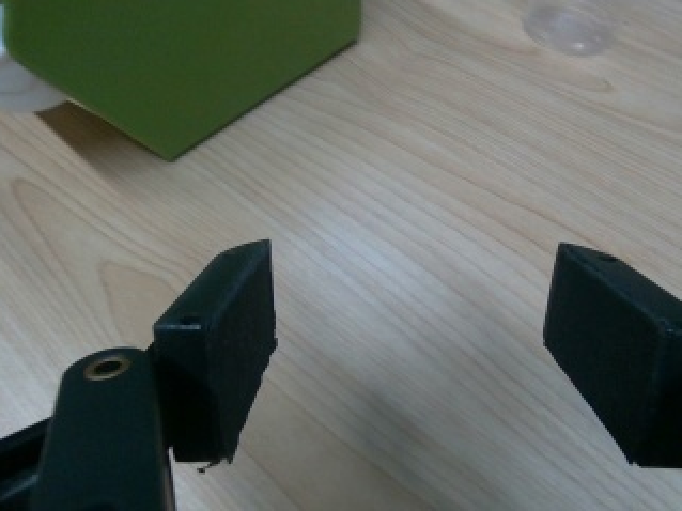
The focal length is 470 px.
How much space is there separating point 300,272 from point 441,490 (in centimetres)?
8.4

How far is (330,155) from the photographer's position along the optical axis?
201mm

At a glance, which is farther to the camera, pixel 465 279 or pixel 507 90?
pixel 507 90

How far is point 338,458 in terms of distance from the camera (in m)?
0.134

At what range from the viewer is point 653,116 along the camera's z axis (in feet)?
0.711

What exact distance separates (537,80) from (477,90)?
0.034 metres

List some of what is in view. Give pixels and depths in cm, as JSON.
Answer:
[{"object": "box", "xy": [169, 63], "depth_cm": 16.6}]

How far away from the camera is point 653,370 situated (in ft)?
0.220

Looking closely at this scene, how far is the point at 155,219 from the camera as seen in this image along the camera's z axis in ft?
0.596

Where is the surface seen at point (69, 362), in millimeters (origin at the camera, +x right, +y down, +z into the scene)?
(-85, 34, 151)

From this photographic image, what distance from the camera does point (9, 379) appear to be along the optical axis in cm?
14.8

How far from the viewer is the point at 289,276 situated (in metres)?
0.168

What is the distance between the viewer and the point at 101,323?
0.158 meters

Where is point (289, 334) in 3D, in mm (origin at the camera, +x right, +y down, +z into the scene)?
(-17, 26, 156)

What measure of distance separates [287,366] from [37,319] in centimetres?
8.5

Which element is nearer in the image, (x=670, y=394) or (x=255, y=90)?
(x=670, y=394)

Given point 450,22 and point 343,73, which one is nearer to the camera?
point 343,73

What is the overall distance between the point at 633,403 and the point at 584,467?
0.076 meters
